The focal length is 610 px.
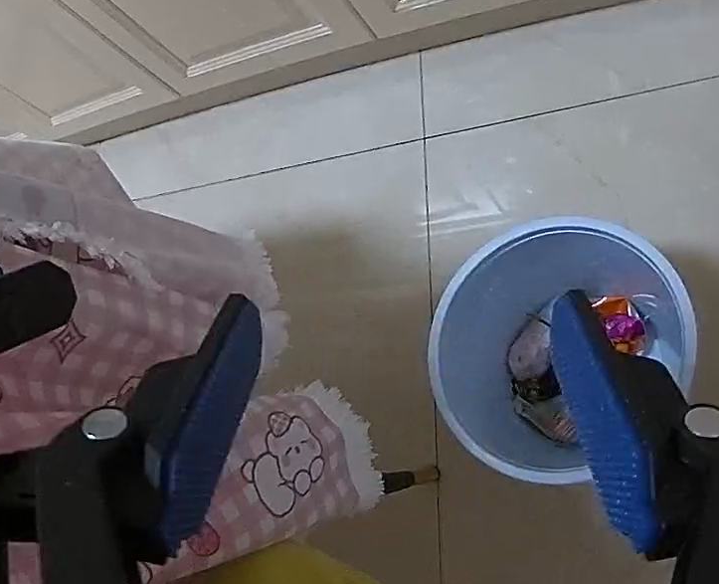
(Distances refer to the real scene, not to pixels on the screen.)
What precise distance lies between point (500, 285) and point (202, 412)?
0.576 metres

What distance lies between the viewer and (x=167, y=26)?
34.65 inches

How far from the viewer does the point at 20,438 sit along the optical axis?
260 mm

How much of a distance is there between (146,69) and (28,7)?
9.91 inches

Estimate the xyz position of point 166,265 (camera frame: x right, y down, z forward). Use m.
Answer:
(-0.137, -0.015, 0.423)

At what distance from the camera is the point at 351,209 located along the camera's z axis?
97.0cm

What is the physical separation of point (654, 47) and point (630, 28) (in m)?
0.051

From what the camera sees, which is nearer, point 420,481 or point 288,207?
point 420,481

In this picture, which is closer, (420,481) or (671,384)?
(671,384)

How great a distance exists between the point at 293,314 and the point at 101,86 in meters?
0.569

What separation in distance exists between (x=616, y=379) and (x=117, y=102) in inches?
47.69

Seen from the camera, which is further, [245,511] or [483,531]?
[483,531]

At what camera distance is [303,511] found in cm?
40.0

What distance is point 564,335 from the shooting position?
11.4 centimetres

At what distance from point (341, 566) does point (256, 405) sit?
0.130 m

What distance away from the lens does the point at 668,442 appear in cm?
7.8

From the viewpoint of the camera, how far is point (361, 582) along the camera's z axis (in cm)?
39.3

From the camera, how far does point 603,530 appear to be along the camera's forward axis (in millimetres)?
707

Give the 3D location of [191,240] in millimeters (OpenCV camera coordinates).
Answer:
(-134, -38, 480)

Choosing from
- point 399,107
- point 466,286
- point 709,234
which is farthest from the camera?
point 399,107

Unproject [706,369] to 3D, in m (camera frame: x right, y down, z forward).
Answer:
(0.431, 0.119, 0.691)

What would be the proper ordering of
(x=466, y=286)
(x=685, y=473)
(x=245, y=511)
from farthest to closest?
(x=466, y=286), (x=245, y=511), (x=685, y=473)

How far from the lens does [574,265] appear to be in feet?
2.137
